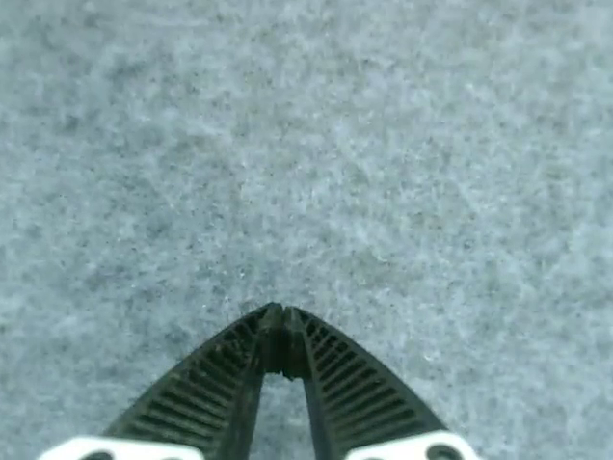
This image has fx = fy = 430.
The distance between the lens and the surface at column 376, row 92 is 6 in.
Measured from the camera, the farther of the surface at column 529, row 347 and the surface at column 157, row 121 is the surface at column 157, row 121.
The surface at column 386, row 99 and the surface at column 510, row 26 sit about 2 in from each other.
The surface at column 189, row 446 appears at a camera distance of 3 in.
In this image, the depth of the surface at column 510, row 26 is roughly 6 in.
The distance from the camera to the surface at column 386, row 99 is 6 in.
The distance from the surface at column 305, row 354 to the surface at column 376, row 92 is 4 in.
